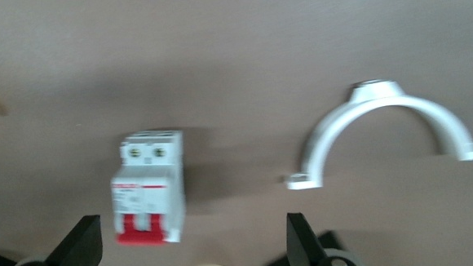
**In which horizontal direction in the image should the gripper be moved to increase its clearance from the white curved clip at pixel x=371, y=95?**
left

**Which lateral direction in the image, right or left, should the breaker at pixel x=148, y=183 be shifted to align with the gripper?**
right

**Does the gripper overshoot the breaker at pixel x=148, y=183 with its fingertips when it advances 3 cm in its pointing direction? (Y/N)**
N

**So the gripper's too close to the white curved clip at pixel x=371, y=95 — which way should it move in the image, up or down?**
down

